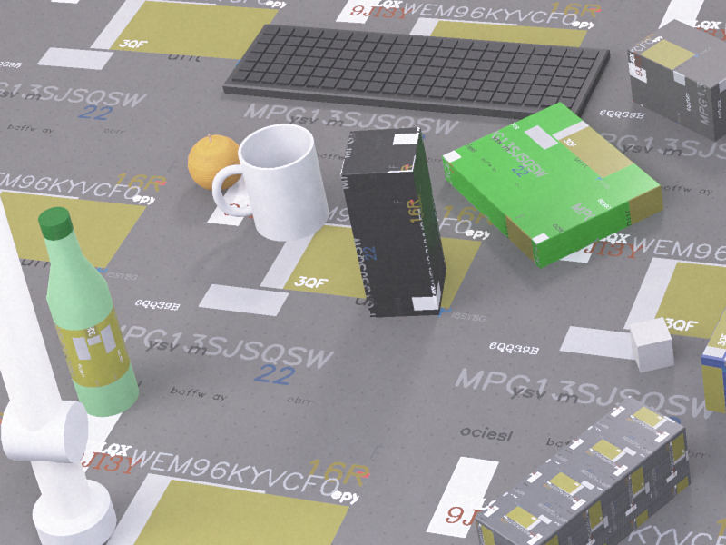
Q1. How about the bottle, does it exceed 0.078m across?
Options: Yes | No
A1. No

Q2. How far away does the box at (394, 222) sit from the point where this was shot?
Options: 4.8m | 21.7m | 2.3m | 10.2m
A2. 2.3m

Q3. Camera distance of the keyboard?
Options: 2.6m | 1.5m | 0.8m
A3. 2.6m

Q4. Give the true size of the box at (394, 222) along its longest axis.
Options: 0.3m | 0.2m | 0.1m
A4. 0.2m

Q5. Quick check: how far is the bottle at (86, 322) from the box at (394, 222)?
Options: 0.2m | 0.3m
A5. 0.3m

